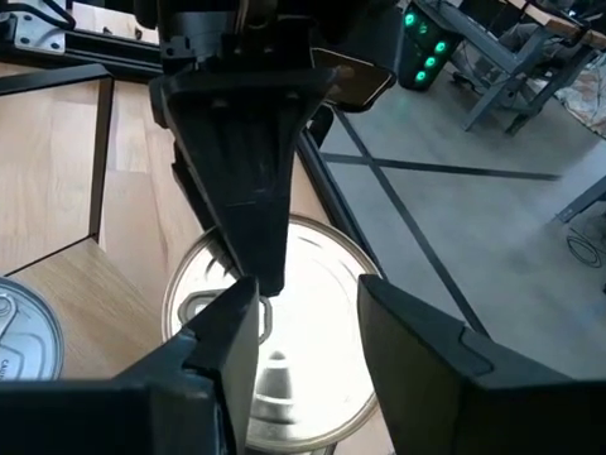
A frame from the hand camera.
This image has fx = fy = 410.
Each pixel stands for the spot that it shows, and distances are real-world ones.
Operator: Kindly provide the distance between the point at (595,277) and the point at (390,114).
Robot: It's about 1.50 metres.
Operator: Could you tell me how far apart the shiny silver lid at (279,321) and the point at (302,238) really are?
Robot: Around 0.04 metres, point to point.
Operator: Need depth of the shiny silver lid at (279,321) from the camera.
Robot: It's about 0.16 metres away.
